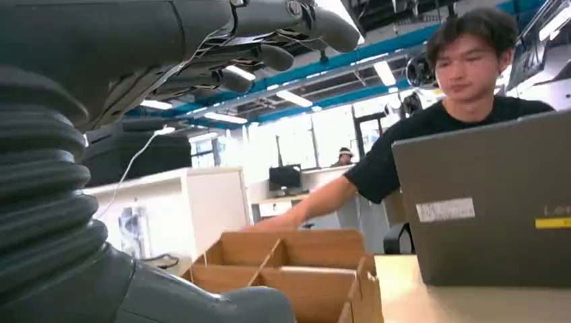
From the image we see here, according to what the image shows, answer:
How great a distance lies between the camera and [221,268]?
0.33m

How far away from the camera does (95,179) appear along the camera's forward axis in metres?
0.73

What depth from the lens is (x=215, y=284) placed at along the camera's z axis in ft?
1.10

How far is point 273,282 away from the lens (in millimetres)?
301

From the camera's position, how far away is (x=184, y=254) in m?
0.83

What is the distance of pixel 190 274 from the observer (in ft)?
1.12
